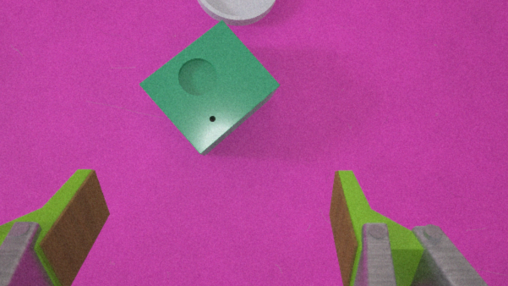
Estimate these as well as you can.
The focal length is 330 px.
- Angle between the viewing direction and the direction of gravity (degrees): 6
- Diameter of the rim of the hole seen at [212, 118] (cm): 0.5
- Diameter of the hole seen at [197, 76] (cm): 2.9
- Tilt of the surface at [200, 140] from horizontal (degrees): 0
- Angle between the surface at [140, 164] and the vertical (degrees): 90
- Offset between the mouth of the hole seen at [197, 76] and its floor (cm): 0.5
